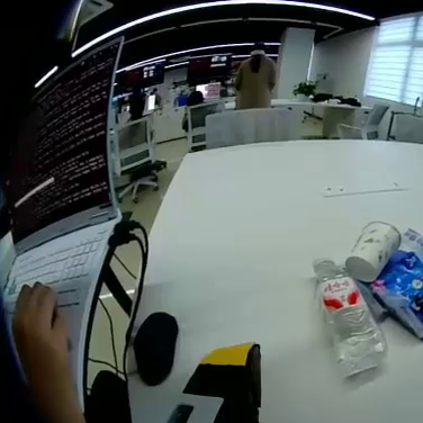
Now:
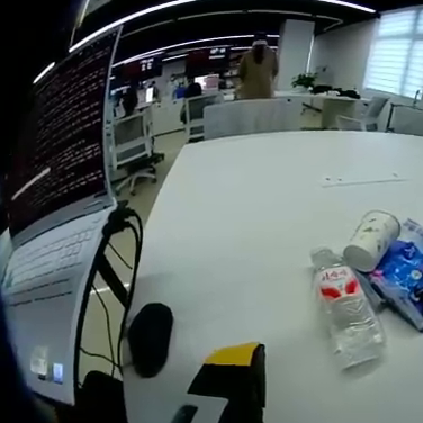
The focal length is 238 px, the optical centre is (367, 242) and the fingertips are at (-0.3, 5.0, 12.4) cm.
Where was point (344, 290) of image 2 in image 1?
[346, 301]
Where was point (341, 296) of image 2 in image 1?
[343, 307]
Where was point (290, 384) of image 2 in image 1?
[293, 391]
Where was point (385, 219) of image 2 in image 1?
[385, 231]
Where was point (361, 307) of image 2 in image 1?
[363, 318]
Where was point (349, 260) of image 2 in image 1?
[351, 271]
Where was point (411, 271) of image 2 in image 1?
[412, 281]
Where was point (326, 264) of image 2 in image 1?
[329, 275]
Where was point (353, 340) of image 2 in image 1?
[355, 349]
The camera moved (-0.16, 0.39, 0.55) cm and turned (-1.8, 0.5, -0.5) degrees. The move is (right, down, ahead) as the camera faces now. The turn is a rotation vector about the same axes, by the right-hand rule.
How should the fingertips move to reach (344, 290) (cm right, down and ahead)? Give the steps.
Match in image 1: (346, 301)
Lens distortion: small
With the camera's turn undone = (346, 301) rotated by (1.8, -0.5, 0.5) degrees = (344, 293)
Shift in y = 293 - 290 = 3 px, too small to triangulate
Estimated depth: about 26.7 cm
Right of the camera = (x - centre x) * depth / focal length = (344 - 367) * 26.7 / 238 = -2.6 cm
Down from the camera = (y - centre y) * depth / focal length = (290 - 242) * 26.7 / 238 = 5.4 cm
From the fingertips = (right, down, depth) - fingertips = (-2.6, 5.4, 26.7) - (-0.3, 5.0, 12.4) = (-2.3, 0.4, 14.3) cm
Is that point where the fingertips would close? no
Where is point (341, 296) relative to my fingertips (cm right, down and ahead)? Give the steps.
Match in image 1: (343, 307)
Lens distortion: small
With the camera's turn undone = (343, 307) rotated by (1.8, -0.5, 0.5) degrees = (341, 299)
Shift in y = 299 - 296 = 3 px, too small to triangulate
Estimated depth: about 26.1 cm
Right of the camera = (x - centre x) * depth / focal length = (341 - 367) * 26.1 / 238 = -2.9 cm
Down from the camera = (y - centre y) * depth / focal length = (296 - 242) * 26.1 / 238 = 5.9 cm
From the fingertips = (right, down, depth) - fingertips = (-2.9, 5.9, 26.1) - (-0.3, 5.0, 12.4) = (-2.6, 0.9, 13.7) cm
Is that point where the fingertips would close? no
